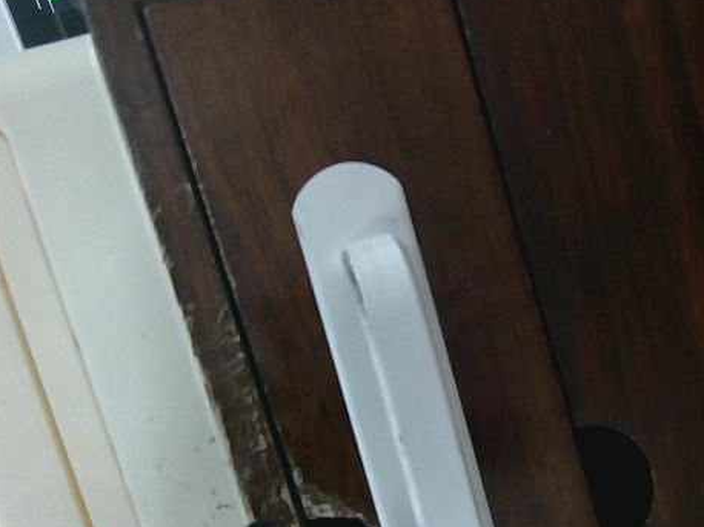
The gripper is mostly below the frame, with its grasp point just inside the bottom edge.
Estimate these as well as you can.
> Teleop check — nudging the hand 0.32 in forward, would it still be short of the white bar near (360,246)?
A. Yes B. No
A. Yes
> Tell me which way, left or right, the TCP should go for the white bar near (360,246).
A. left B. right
A. left
